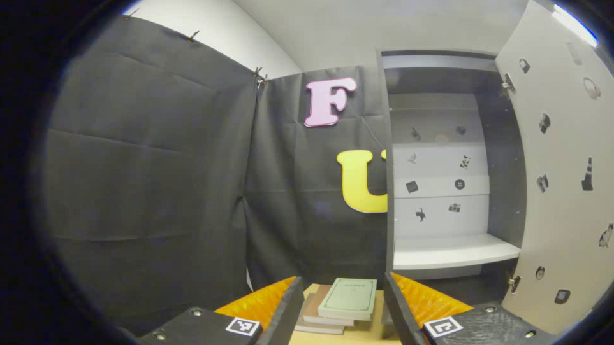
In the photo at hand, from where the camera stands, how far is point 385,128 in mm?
445

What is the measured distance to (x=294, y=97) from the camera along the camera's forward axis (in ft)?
3.776

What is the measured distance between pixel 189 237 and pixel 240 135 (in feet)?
2.258

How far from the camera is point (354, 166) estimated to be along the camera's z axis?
902mm

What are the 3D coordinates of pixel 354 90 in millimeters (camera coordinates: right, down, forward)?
(248, -526, 1037)

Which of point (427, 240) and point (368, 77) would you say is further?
point (368, 77)

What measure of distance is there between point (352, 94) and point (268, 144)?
56.3cm

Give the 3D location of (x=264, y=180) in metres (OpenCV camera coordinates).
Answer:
(-0.231, 0.048, 1.078)

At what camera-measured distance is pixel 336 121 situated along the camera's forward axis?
1.019 m

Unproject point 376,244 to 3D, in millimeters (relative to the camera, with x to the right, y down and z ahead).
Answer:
(297, 367, 808)

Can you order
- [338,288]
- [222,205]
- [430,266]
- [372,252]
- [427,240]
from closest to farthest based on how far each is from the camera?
1. [430,266]
2. [427,240]
3. [338,288]
4. [372,252]
5. [222,205]

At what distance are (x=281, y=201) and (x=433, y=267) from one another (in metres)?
0.794

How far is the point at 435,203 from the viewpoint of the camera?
0.635 m

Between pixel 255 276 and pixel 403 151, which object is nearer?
pixel 403 151

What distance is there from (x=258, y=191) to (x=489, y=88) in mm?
1181

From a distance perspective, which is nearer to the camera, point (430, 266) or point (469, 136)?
point (430, 266)

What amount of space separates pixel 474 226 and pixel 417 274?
0.303m

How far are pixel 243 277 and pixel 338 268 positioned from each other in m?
0.546

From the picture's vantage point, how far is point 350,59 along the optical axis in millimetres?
2352

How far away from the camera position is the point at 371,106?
0.972 meters

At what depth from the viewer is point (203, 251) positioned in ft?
2.634

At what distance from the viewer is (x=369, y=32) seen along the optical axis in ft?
5.741

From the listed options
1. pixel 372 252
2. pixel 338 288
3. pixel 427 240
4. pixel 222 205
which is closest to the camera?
pixel 427 240
